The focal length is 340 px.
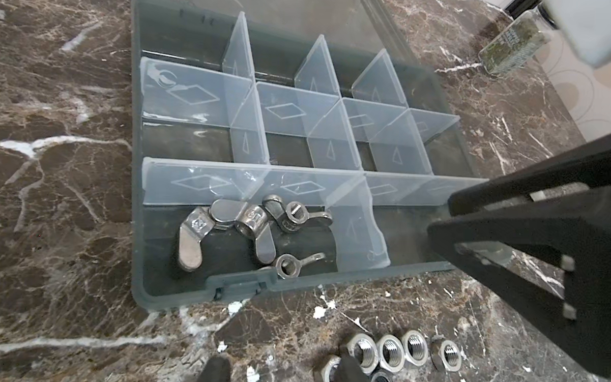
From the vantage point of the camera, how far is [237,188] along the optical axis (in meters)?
0.221

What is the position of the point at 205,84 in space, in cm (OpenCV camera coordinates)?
(-6.8, -6.7, 22.5)

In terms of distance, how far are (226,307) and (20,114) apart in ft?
0.573

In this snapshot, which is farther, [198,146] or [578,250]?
[198,146]

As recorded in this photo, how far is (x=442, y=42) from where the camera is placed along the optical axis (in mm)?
531

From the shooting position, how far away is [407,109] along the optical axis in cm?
30.4

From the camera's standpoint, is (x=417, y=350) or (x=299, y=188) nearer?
(x=299, y=188)

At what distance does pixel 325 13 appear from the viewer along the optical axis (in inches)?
16.17

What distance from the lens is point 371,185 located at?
0.265 meters

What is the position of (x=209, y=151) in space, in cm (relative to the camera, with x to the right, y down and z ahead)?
(-7.4, -2.8, 25.8)

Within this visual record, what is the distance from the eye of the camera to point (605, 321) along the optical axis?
0.126m

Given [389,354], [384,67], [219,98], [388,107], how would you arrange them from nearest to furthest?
1. [219,98]
2. [389,354]
3. [388,107]
4. [384,67]

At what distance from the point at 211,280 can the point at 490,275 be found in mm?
134

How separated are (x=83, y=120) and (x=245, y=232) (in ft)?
0.432

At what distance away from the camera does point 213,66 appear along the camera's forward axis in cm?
29.0

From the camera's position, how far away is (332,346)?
0.246 metres

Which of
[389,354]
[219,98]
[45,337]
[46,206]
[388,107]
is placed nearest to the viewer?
[45,337]

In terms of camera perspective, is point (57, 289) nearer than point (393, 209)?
Yes

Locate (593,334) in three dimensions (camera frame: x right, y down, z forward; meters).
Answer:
(0.102, 0.048, 0.131)

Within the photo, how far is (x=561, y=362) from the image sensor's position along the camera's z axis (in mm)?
357

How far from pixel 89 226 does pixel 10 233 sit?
0.038 metres

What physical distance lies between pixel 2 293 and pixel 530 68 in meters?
0.790

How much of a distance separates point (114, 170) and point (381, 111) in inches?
8.39
